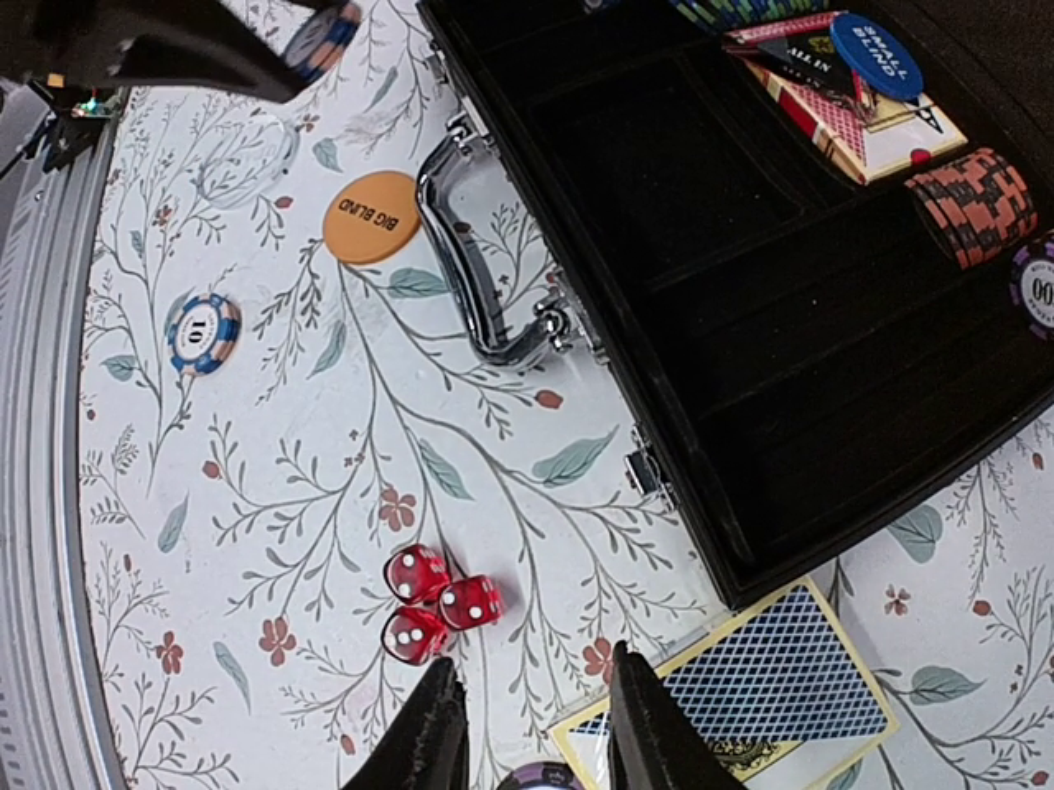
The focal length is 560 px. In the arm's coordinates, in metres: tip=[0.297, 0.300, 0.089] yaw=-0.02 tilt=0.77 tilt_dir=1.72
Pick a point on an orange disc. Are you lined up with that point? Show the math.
Orange disc: at (371, 221)
Going straight down, the gripper lands at: (578, 629)
Offset right in the picture ≈ -0.081 m
Offset up in the picture ≈ 0.164 m
Picture right, in the arm's axes = (cos(yaw), sin(yaw)) = (cos(-0.02), sin(-0.02)) = (1.000, -0.020)
Picture up, in the arm's axes = (-sin(yaw), cos(yaw)) = (0.020, 1.000)
Move = offset right × picture right + offset up × picture up = -0.081 × (1.000, -0.020) + 0.164 × (0.020, 1.000) = (-0.078, 0.166) m
Target = tip + move = (0.297, 0.300) + (-0.078, 0.166) = (0.219, 0.466) m
Distance to move = √((-0.078)² + 0.166²) = 0.183 m
Lined up (within 0.02 m)? 0.183 ≥ 0.02, so no
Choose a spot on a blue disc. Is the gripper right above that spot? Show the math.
Blue disc: at (865, 45)
Going straight down, the gripper lands at: (578, 629)
Offset right in the picture ≈ 0.139 m
Offset up in the picture ≈ 0.209 m
Picture right, in the arm's axes = (cos(yaw), sin(yaw)) = (cos(-0.02), sin(-0.02)) = (1.000, -0.020)
Picture up, in the arm's axes = (-sin(yaw), cos(yaw)) = (0.020, 1.000)
Move = offset right × picture right + offset up × picture up = 0.139 × (1.000, -0.020) + 0.209 × (0.020, 1.000) = (0.143, 0.206) m
Target = tip + move = (0.297, 0.300) + (0.143, 0.206) = (0.440, 0.506) m
Distance to move = √(0.143² + 0.206²) = 0.251 m
Lined up (within 0.02 m)? 0.251 ≥ 0.02, so no
